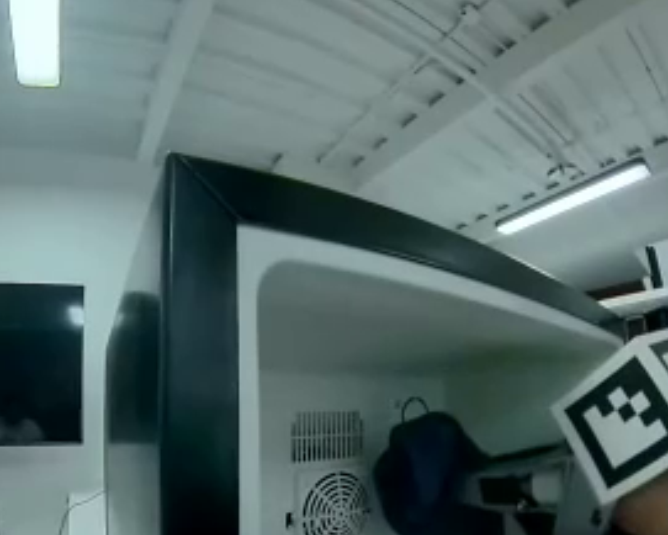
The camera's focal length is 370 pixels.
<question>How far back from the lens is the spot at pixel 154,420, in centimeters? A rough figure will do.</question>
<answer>about 9 cm</answer>
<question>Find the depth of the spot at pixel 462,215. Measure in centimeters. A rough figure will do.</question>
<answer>about 376 cm</answer>
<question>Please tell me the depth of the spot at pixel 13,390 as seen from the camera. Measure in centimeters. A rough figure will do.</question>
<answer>about 106 cm</answer>
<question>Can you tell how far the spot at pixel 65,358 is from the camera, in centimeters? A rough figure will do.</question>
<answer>about 123 cm</answer>
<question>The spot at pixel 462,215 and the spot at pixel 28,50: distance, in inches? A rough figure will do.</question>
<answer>about 138 in</answer>
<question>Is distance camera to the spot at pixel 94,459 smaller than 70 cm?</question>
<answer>no</answer>
